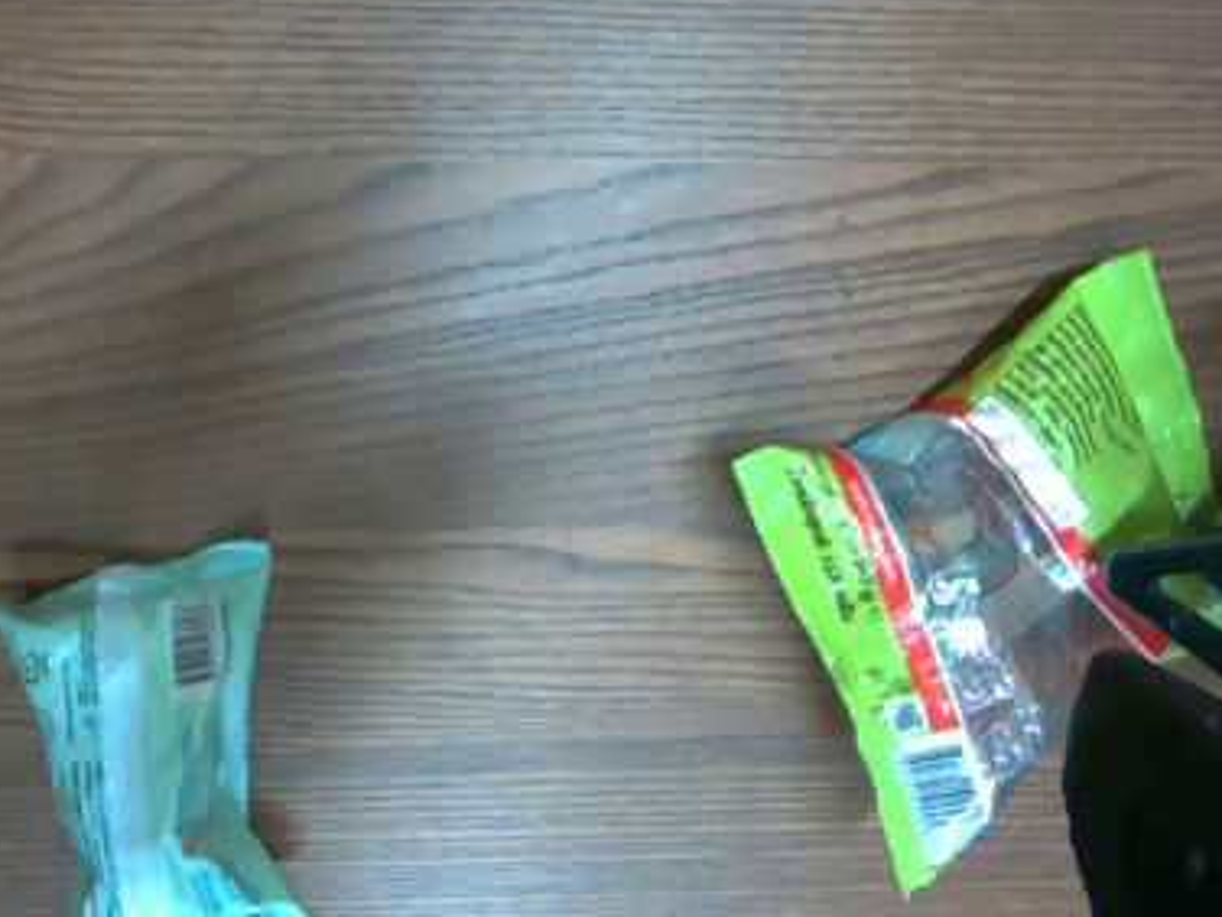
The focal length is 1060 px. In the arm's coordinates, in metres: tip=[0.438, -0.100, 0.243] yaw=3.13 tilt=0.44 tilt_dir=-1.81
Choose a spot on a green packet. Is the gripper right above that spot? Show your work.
Green packet: pixel (944, 528)
Spot straight below the gripper: (413, 417)
Gap right in the image ≈ 0.164 m
Gap up in the image ≈ -0.031 m
Image right, in the arm's axes = (cos(yaw), sin(yaw)) = (cos(3.13), sin(3.13)) = (-1.000, 0.012)
Image up, in the arm's axes = (-sin(yaw), cos(yaw)) = (-0.012, -1.000)
Move = gap right · image right + gap up · image up = 0.164 · (-1.000, 0.012) + (-0.031) · (-0.012, -1.000) = (-0.164, 0.033) m
New position = tip + move = (0.438, -0.100) + (-0.164, 0.033) = (0.274, -0.067) m
Length of the move = √((-0.164)² + 0.033²) = 0.167 m
Lined up (within 0.02 m)? 0.167 ≥ 0.02, so no
